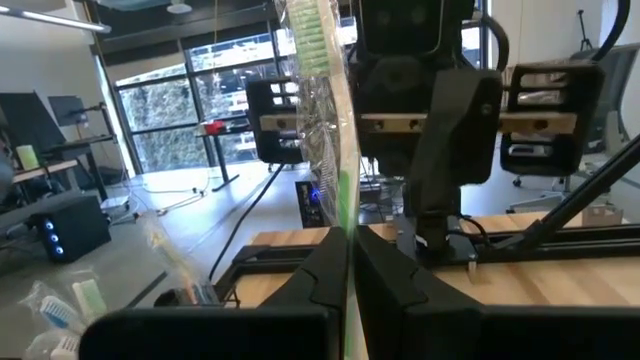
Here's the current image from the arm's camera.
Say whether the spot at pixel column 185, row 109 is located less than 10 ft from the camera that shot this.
no
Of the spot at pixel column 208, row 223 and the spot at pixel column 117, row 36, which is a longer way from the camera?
the spot at pixel column 117, row 36
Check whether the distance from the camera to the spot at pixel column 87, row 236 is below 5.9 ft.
no
